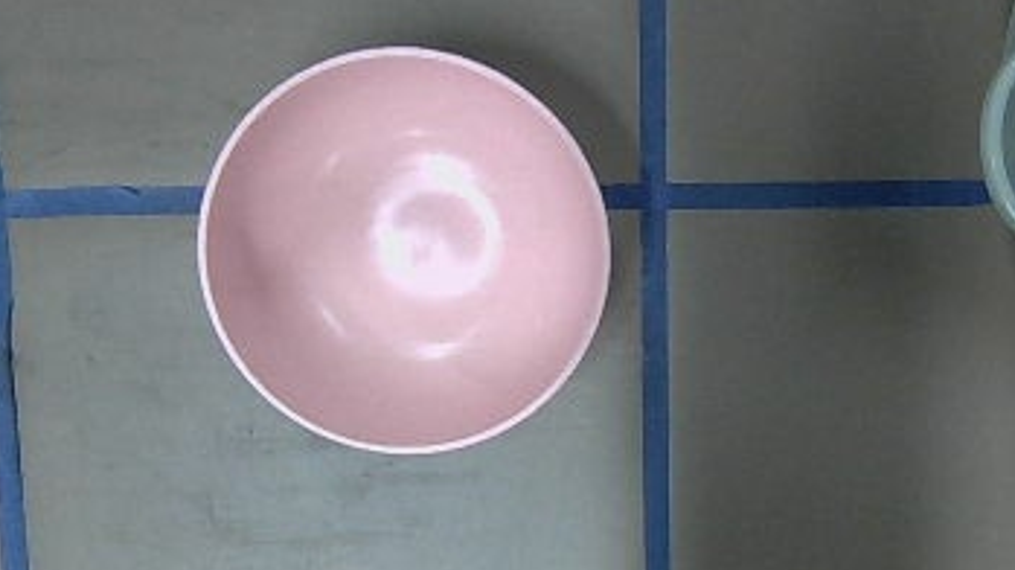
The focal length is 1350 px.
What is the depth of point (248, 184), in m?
0.458
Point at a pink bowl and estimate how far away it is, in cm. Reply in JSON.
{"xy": [399, 228], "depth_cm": 49.1}
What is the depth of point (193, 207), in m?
0.493
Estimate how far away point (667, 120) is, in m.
0.500
